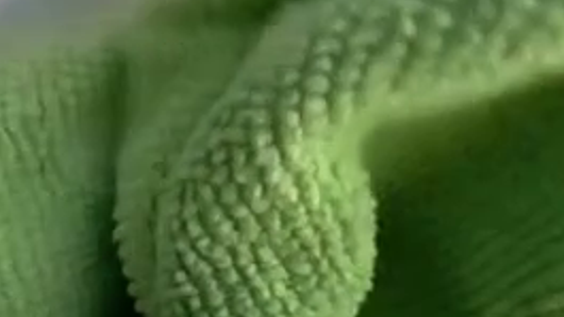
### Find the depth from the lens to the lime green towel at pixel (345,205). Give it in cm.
8.5 centimetres from the camera.

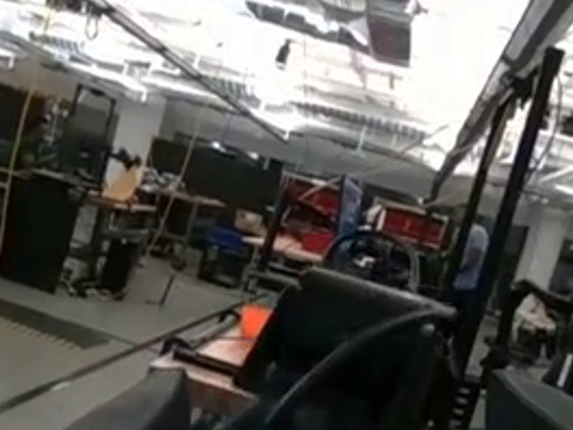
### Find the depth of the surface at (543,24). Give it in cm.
288.9 centimetres from the camera.

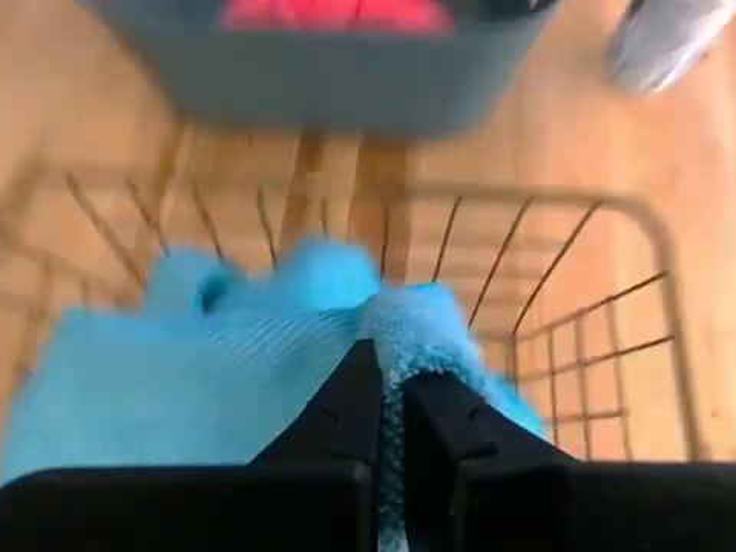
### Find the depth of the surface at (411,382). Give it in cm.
8.4 centimetres from the camera.

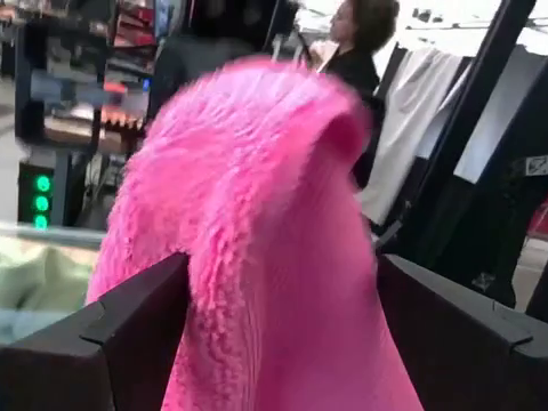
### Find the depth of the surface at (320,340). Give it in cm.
9.9 centimetres from the camera.

